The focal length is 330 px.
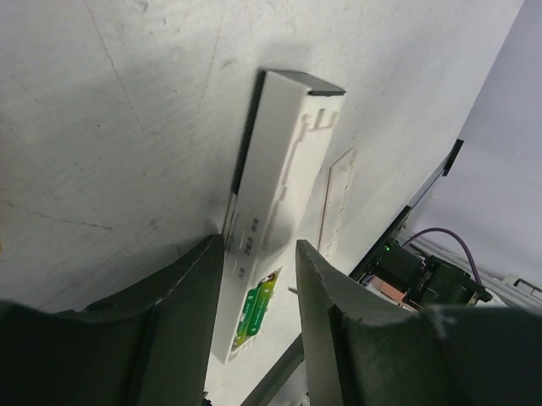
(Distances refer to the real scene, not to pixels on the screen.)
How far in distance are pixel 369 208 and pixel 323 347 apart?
11.69 inches

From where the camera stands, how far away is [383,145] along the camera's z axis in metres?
0.28

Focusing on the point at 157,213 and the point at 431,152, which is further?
the point at 431,152

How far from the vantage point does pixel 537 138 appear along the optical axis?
557 millimetres

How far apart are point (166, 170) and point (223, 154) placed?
0.03m

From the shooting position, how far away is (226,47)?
0.10 meters

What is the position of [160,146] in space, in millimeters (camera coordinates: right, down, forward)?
(-33, -18, 101)

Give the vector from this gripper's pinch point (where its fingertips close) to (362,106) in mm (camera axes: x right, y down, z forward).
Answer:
(62, -78, 54)

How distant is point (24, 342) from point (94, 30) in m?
0.07

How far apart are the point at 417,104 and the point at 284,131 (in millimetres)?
226

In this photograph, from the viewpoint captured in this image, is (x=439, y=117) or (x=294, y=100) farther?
(x=439, y=117)

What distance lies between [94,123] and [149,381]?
6.1cm

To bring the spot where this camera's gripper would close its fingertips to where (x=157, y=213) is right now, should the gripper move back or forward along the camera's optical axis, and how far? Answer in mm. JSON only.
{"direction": "back", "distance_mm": 35}

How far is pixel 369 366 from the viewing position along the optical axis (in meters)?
0.05

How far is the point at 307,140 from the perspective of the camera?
0.13 metres

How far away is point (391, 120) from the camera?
26.0cm

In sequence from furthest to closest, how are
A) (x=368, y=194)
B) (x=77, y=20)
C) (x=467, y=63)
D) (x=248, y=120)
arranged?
1. (x=467, y=63)
2. (x=368, y=194)
3. (x=248, y=120)
4. (x=77, y=20)

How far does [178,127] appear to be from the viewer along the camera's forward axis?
10.3 centimetres

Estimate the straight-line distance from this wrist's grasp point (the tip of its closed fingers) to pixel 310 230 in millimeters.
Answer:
99

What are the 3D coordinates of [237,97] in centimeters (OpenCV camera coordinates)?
(-1.1, -3.8, 11.6)

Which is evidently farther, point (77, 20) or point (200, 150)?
point (200, 150)

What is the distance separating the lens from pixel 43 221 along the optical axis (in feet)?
0.28

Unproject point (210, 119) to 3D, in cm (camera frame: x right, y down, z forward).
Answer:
(-2.0, -2.9, 11.1)

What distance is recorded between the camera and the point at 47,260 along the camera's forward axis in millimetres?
90

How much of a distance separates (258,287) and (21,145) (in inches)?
4.39

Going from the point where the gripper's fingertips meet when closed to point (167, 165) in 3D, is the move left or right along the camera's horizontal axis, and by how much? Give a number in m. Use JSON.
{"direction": "left", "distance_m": 0.028}

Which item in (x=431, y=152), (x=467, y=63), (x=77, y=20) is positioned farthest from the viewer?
(x=431, y=152)
